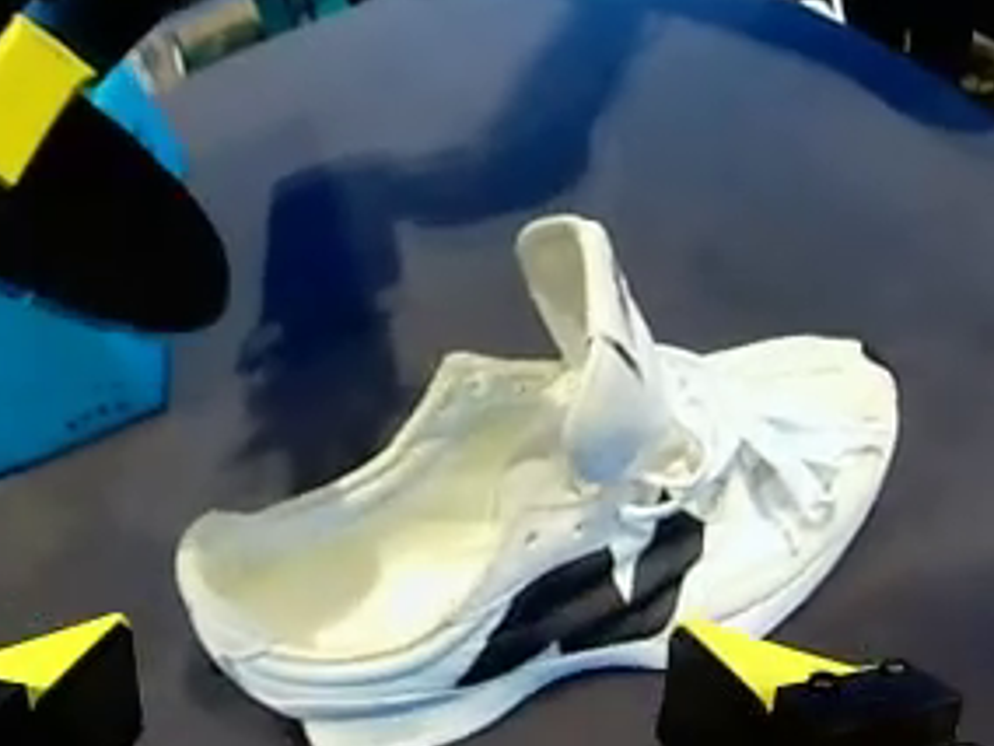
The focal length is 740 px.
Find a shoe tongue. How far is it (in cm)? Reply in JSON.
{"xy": [617, 401], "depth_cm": 18.1}
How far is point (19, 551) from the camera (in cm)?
41.8
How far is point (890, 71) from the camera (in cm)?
48.1
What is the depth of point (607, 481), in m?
0.208
